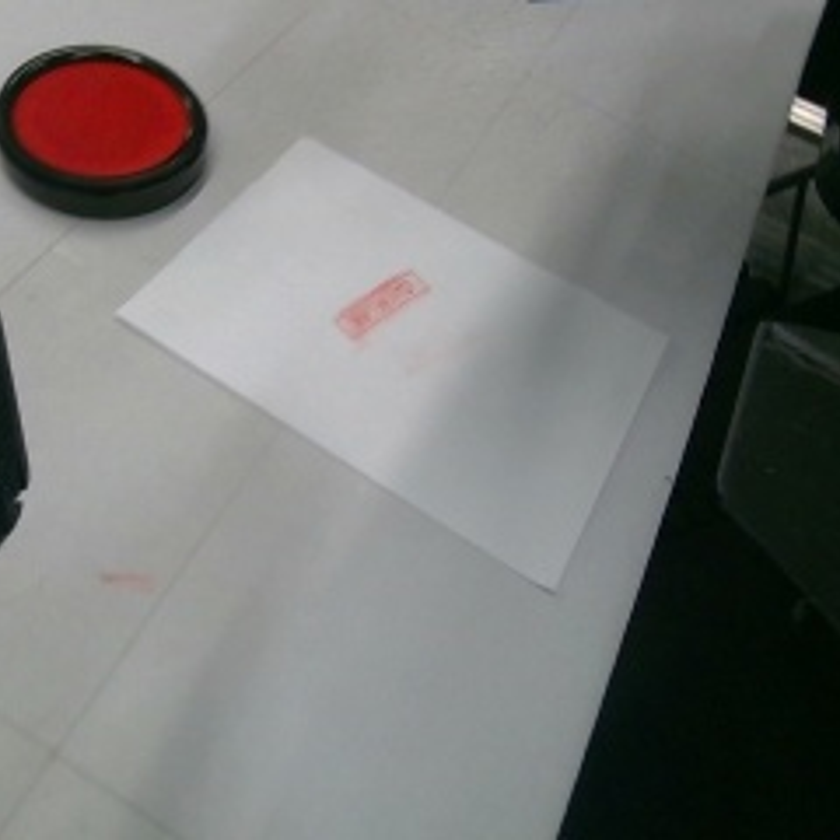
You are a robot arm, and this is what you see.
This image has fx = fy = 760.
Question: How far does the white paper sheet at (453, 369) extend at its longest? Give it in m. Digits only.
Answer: 0.146

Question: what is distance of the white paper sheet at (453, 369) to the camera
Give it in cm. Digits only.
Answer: 23.7

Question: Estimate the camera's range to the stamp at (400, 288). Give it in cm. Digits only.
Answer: 24.9

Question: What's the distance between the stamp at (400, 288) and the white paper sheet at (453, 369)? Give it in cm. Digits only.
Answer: 3.3

